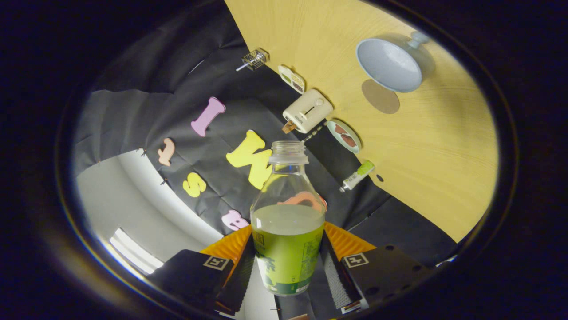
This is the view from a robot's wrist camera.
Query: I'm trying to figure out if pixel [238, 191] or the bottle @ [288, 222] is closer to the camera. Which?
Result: bottle @ [288, 222]
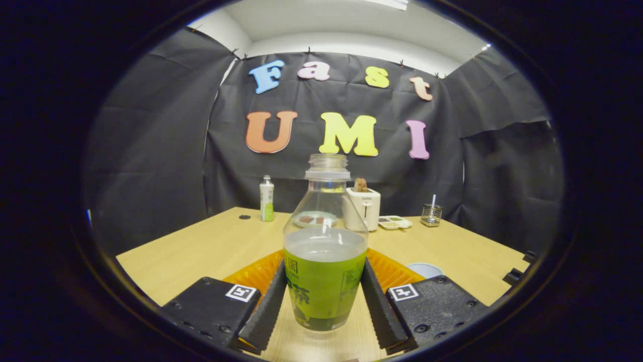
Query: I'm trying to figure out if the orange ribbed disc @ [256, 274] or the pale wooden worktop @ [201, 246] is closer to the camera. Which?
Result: orange ribbed disc
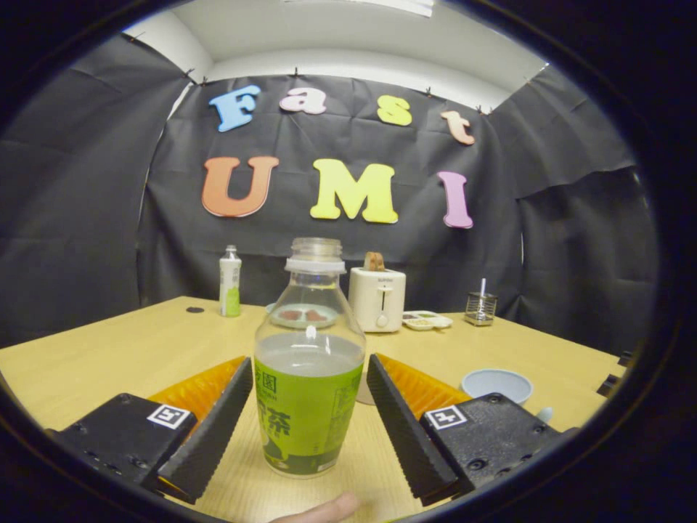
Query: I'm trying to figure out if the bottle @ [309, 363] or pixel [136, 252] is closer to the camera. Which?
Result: bottle @ [309, 363]
